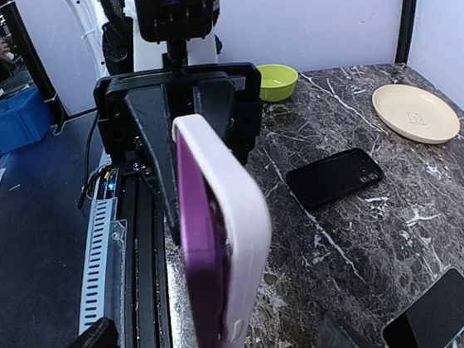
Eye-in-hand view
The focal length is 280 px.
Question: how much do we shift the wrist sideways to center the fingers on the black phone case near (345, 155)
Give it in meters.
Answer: Right by 0.210 meters.

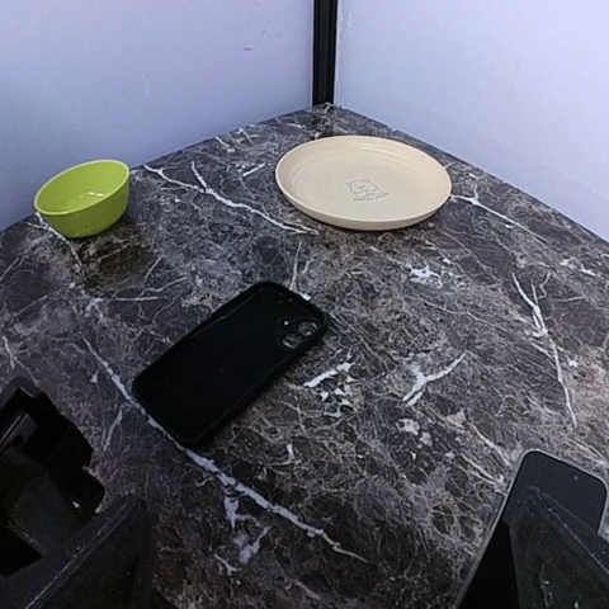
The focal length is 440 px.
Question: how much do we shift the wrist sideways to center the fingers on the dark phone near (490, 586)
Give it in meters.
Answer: Right by 0.090 meters.

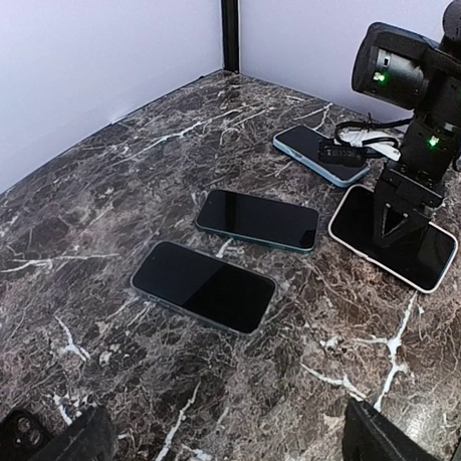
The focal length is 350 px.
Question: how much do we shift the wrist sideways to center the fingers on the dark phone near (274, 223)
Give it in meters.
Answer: Right by 0.061 meters.

